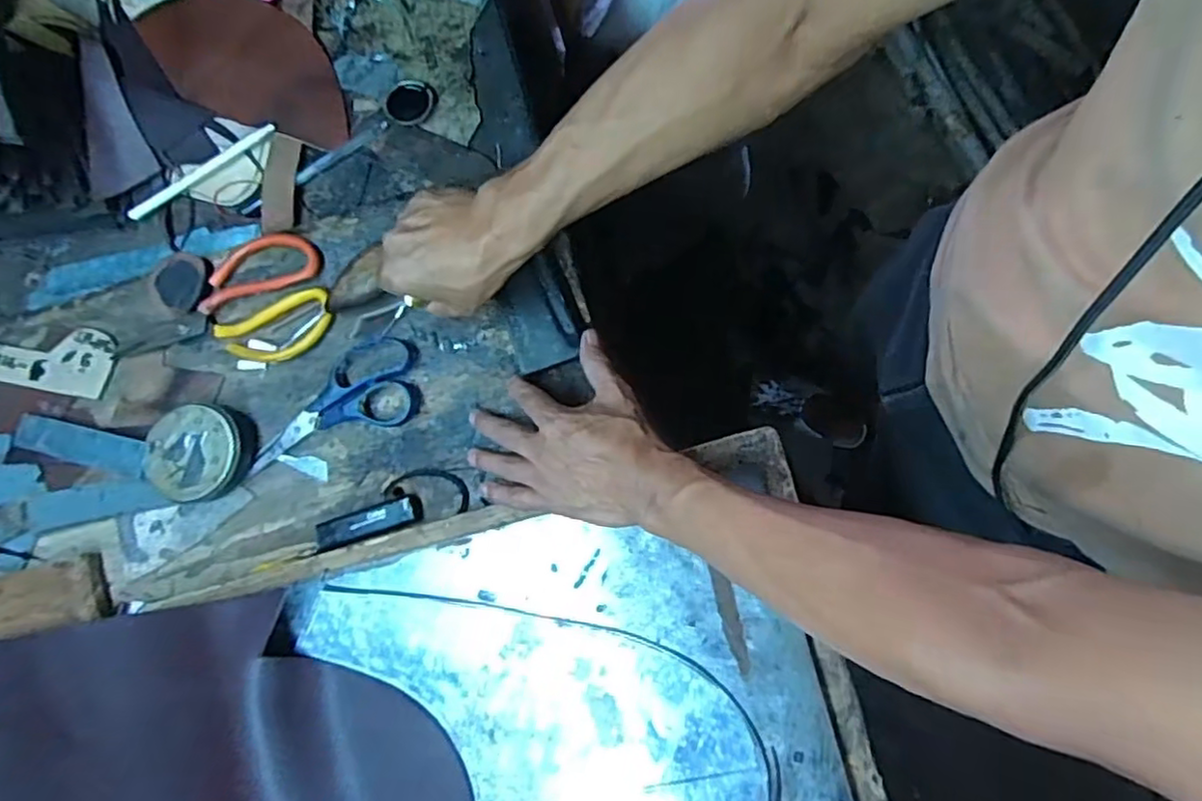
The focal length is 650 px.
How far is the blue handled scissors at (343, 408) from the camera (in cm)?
52.2
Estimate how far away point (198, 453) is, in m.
0.505
